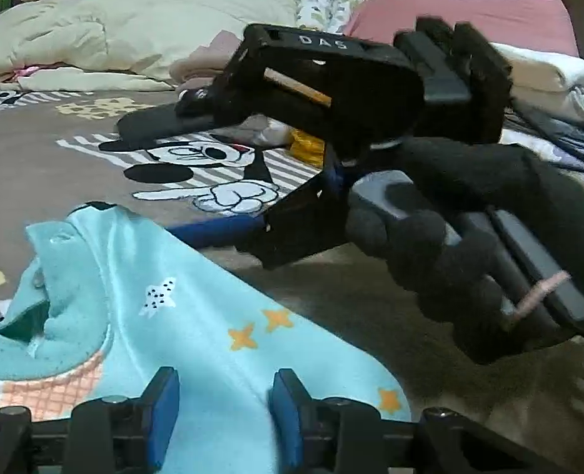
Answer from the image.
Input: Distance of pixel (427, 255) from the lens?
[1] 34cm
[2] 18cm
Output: [2] 18cm
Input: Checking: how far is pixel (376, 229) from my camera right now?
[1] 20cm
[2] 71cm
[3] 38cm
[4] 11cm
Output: [1] 20cm
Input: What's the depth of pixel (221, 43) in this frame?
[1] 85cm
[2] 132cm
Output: [1] 85cm
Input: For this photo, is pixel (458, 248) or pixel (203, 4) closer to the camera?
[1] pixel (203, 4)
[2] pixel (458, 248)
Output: [2] pixel (458, 248)
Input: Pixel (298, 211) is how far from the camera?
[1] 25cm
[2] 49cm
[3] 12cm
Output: [1] 25cm
